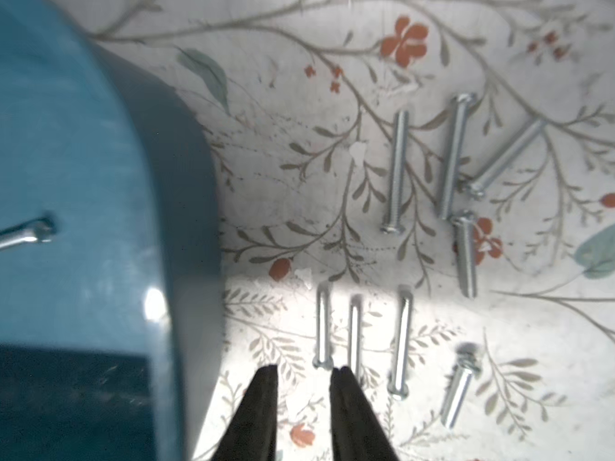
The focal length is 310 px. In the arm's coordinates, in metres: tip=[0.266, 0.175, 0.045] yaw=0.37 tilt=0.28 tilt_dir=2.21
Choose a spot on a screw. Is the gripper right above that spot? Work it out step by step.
Screw: pixel (391, 226)
Spot straight below the gripper: (318, 314)
Offset right in the image ≈ 0.028 m
Offset up in the image ≈ 0.039 m
Image right, in the arm's axes = (cos(yaw), sin(yaw)) = (cos(0.37), sin(0.37)) = (0.932, 0.362)
Image up, in the arm's axes = (-sin(yaw), cos(yaw)) = (-0.362, 0.932)
Move = offset right × image right + offset up × image up = 0.028 × (0.932, 0.362) + 0.039 × (-0.362, 0.932) = (0.012, 0.046) m
Target = tip + move = (0.266, 0.175) + (0.012, 0.046) = (0.278, 0.221) m
Length of the move = √(0.012² + 0.046²) = 0.048 m
Lined up (within 0.02 m)? 0.048 ≥ 0.02, so no
